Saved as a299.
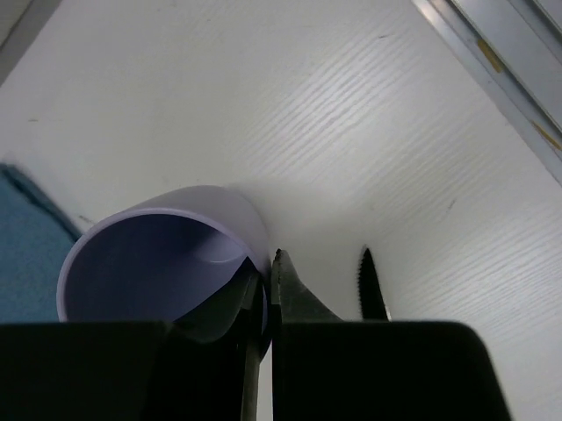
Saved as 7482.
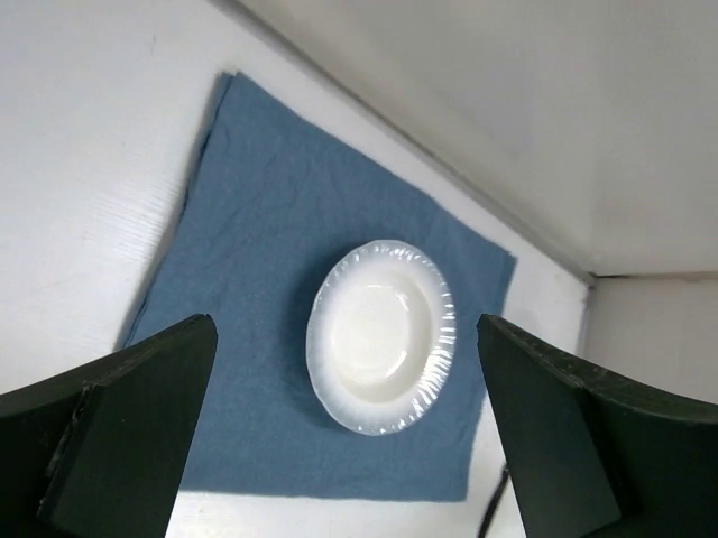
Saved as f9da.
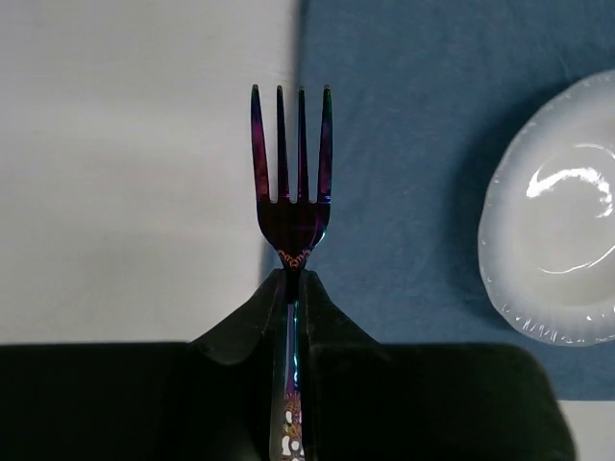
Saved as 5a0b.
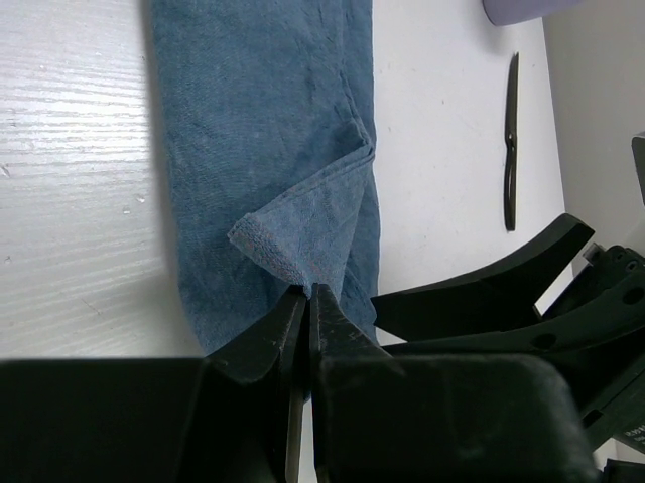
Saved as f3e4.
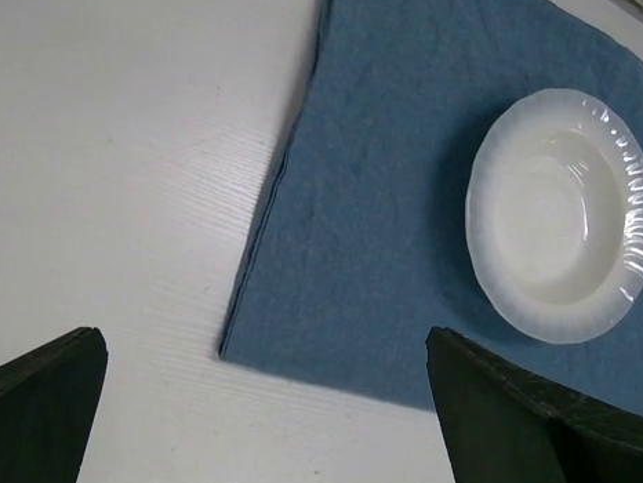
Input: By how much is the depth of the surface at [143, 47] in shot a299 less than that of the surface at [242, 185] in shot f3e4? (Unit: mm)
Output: 148 millimetres
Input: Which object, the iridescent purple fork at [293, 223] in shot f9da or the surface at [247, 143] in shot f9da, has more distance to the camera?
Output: The surface at [247, 143] in shot f9da
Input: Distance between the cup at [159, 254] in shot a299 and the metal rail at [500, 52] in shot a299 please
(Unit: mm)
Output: 215 millimetres
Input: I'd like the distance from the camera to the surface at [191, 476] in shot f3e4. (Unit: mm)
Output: 357 millimetres
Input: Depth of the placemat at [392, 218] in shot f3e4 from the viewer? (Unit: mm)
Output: 428 millimetres
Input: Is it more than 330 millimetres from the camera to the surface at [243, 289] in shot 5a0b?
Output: No
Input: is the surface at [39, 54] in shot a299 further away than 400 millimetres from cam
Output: No
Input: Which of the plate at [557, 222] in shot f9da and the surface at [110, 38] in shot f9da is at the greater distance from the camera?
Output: The plate at [557, 222] in shot f9da
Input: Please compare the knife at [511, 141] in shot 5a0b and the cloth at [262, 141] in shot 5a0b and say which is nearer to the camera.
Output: The cloth
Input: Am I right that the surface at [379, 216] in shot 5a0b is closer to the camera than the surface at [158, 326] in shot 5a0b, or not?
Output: No
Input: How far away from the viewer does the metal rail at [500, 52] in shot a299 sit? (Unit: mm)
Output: 191 millimetres
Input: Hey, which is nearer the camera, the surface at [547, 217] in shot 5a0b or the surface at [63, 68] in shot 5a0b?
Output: The surface at [63, 68] in shot 5a0b
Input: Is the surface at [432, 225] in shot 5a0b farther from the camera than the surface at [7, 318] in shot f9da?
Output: Yes
